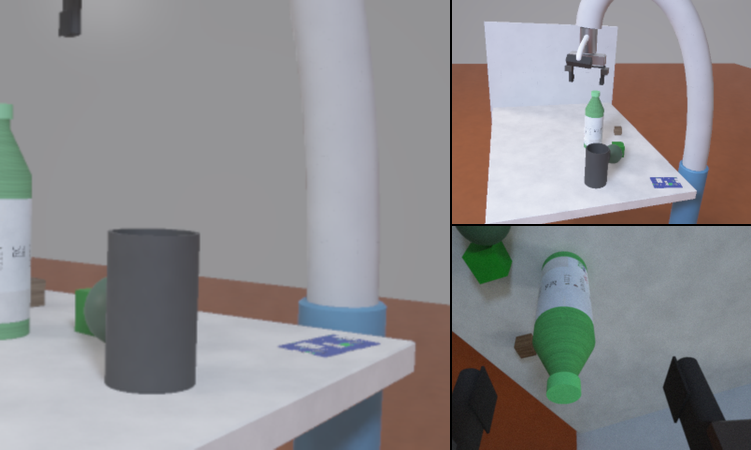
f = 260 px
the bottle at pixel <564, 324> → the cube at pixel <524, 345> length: 0.202 metres
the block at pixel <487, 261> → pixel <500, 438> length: 2.081 metres
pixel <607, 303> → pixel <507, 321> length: 0.166 metres
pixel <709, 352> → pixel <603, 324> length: 0.226 metres
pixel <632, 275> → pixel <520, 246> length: 0.160 metres
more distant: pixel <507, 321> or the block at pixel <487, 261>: pixel <507, 321>
